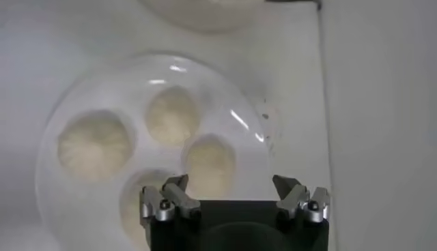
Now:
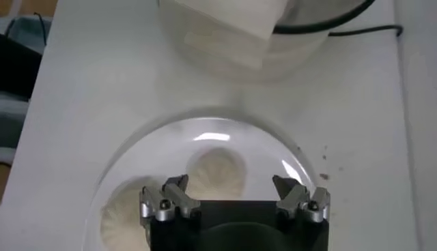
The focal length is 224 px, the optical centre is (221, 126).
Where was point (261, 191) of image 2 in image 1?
[213, 126]
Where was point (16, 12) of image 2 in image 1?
out of view
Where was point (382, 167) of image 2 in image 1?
[309, 111]
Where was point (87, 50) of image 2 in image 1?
out of view
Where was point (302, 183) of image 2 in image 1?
[247, 119]
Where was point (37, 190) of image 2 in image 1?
out of view
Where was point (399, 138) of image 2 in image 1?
[322, 89]
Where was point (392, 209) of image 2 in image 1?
[315, 143]
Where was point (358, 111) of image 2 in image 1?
[293, 65]
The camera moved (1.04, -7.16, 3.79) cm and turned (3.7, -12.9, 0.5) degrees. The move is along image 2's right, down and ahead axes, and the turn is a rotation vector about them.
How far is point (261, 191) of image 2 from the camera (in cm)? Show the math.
In image 1: (213, 126)
Lens distortion: small
Without the rotation = (213, 126) rotated by (-3.7, 12.9, -0.5) degrees = (264, 141)
Shift in y = 141 − 191 = -50 px
Pixels from centre = 141 − 126 = 15 px
Depth = (focal length × move down − pixels from centre × move ahead) ÷ shift = (224 × (-7.16) − 15 × 3.79) ÷ (-50) = (-1603.84 − 56.85) ÷ (-50) = -1660.69 ÷ (-50) = 33.2 cm
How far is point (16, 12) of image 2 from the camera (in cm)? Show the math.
In image 1: out of view, so can't triangulate
Estimated depth ≈ 109.1 cm
